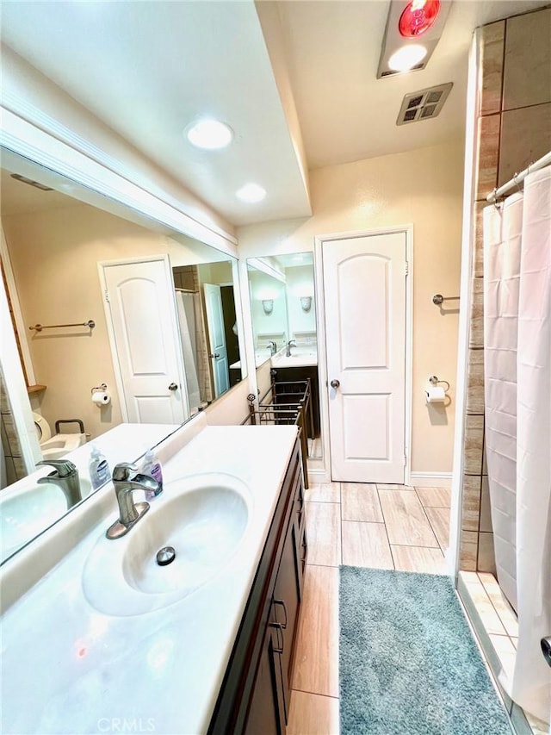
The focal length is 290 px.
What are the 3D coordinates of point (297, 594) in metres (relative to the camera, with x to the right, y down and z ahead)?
(0.10, 1.02, 1.30)

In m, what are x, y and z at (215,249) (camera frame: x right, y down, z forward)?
(-0.41, -0.82, 2.00)

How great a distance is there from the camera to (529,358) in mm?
942

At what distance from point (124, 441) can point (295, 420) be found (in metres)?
1.51

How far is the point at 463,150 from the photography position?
2.00 m

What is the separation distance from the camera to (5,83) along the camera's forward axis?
0.73 meters

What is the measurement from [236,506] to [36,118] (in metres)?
1.32

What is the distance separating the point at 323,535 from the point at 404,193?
2.49 m

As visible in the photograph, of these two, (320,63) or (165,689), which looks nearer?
(165,689)

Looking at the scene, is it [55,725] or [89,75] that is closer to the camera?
[55,725]

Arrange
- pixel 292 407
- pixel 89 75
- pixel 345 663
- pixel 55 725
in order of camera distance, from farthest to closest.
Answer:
pixel 292 407 > pixel 345 663 > pixel 89 75 > pixel 55 725

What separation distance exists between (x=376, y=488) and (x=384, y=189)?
2.35 metres

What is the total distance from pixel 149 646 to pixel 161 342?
43.6 inches

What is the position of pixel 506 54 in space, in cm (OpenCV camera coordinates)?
(90, -122, 113)

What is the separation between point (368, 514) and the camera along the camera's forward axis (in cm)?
216

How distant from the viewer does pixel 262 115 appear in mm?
1076

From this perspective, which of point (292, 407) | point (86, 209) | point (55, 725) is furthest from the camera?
point (292, 407)

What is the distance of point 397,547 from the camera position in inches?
72.7

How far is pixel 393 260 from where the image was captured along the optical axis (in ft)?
7.14

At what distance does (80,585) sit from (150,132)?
148cm

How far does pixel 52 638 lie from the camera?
1.91ft

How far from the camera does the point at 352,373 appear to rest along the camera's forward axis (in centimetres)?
239

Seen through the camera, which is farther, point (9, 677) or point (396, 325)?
point (396, 325)
